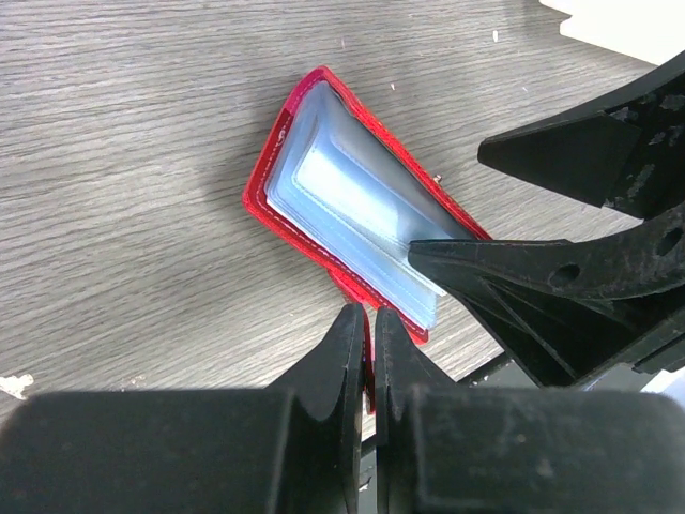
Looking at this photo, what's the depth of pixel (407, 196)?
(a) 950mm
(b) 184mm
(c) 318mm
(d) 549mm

(b) 184mm

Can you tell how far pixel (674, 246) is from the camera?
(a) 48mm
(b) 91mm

(b) 91mm

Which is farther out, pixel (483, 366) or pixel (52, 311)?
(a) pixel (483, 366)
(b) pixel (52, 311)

(a) pixel (483, 366)

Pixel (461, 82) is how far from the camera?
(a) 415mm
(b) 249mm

(b) 249mm

